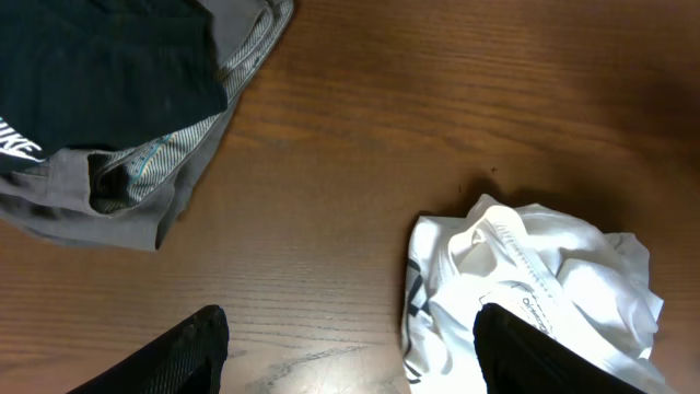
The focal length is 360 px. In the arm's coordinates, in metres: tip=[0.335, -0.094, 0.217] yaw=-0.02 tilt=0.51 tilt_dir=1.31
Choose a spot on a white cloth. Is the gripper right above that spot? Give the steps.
White cloth: at (523, 257)
Spot straight below the gripper: (317, 244)
Offset right in the picture: about 0.152 m
Offset up in the picture: about -0.003 m
Picture right, in the arm's axes = (cos(yaw), sin(yaw)) = (cos(-0.02), sin(-0.02)) = (1.000, -0.020)
Picture up, in the arm's axes = (-sin(yaw), cos(yaw)) = (0.020, 1.000)
Move = offset right * picture right + offset up * picture up = 0.152 * (1.000, -0.020) + (-0.003) * (0.020, 1.000) = (0.152, -0.006) m
Target = tip + move = (0.335, -0.094) + (0.152, -0.006) = (0.487, -0.100) m
Length of the move = sqrt(0.152^2 + (-0.006)^2) = 0.152 m
Lined up (within 0.02 m)? 0.152 >= 0.02, so no
